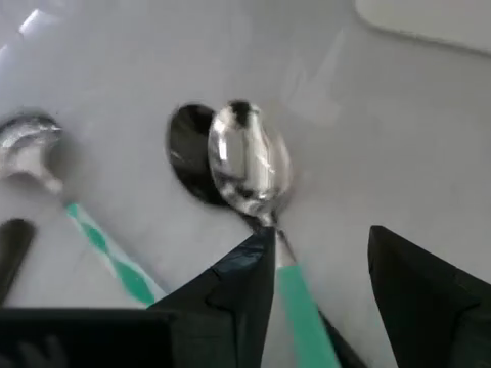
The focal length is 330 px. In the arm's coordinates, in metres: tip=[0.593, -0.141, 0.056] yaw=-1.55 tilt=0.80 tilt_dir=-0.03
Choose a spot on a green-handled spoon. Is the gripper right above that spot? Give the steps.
Green-handled spoon: pixel (17, 142)
Spot straight below the gripper: (304, 277)
Offset right in the image ≈ -0.152 m
Offset up in the image ≈ 0.067 m
Image right, in the arm's axes = (cos(yaw), sin(yaw)) = (cos(-1.55), sin(-1.55)) = (0.021, -1.000)
Image up, in the arm's axes = (-sin(yaw), cos(yaw)) = (1.000, 0.021)
Move = offset right × image right + offset up × image up = -0.152 × (0.021, -1.000) + 0.067 × (1.000, 0.021) = (0.064, 0.153) m
New position = tip + move = (0.593, -0.141) + (0.064, 0.153) = (0.657, 0.012) m
Distance to move = √(0.064² + 0.153²) = 0.166 m
Lined up (within 0.02 m)? 0.166 ≥ 0.02, so no
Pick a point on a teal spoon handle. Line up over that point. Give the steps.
Teal spoon handle: pixel (311, 336)
Spot straight below the gripper: (304, 277)
Offset right in the image ≈ 0.002 m
Offset up in the image ≈ -0.026 m
Image right, in the arm's axes = (cos(yaw), sin(yaw)) = (cos(-1.55), sin(-1.55)) = (0.021, -1.000)
Image up, in the arm's axes = (-sin(yaw), cos(yaw)) = (1.000, 0.021)
Move = offset right × image right + offset up × image up = 0.002 × (0.021, -1.000) + (-0.026) × (1.000, 0.021) = (-0.026, -0.003) m
New position = tip + move = (0.593, -0.141) + (-0.026, -0.003) = (0.567, -0.144) m
Distance to move = √((-0.026)² + (-0.003)²) = 0.026 m
Lined up to begin with (within 0.02 m)? 0.026 ≥ 0.02, so no
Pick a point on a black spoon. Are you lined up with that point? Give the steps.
Black spoon: pixel (190, 122)
Spot straight below the gripper: (304, 277)
Offset right in the image ≈ -0.063 m
Offset up in the image ≈ 0.086 m
Image right, in the arm's axes = (cos(yaw), sin(yaw)) = (cos(-1.55), sin(-1.55)) = (0.021, -1.000)
Image up, in the arm's axes = (-sin(yaw), cos(yaw)) = (1.000, 0.021)
Move = offset right × image right + offset up × image up = -0.063 × (0.021, -1.000) + 0.086 × (1.000, 0.021) = (0.085, 0.065) m
New position = tip + move = (0.593, -0.141) + (0.085, 0.065) = (0.678, -0.076) m
Distance to move = √(0.085² + 0.065²) = 0.107 m
Lined up (within 0.02 m)? 0.107 ≥ 0.02, so no
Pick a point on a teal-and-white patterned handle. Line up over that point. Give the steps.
Teal-and-white patterned handle: pixel (140, 286)
Spot straight below the gripper: (304, 277)
Offset right in the image ≈ -0.079 m
Offset up in the image ≈ -0.004 m
Image right, in the arm's axes = (cos(yaw), sin(yaw)) = (cos(-1.55), sin(-1.55)) = (0.021, -1.000)
Image up, in the arm's axes = (-sin(yaw), cos(yaw)) = (1.000, 0.021)
Move = offset right × image right + offset up × image up = -0.079 × (0.021, -1.000) + (-0.004) × (1.000, 0.021) = (-0.006, 0.079) m
New position = tip + move = (0.593, -0.141) + (-0.006, 0.079) = (0.587, -0.062) m
Distance to move = √((-0.006)² + 0.079²) = 0.079 m
Lined up to begin with (within 0.02 m)? 0.079 ≥ 0.02, so no
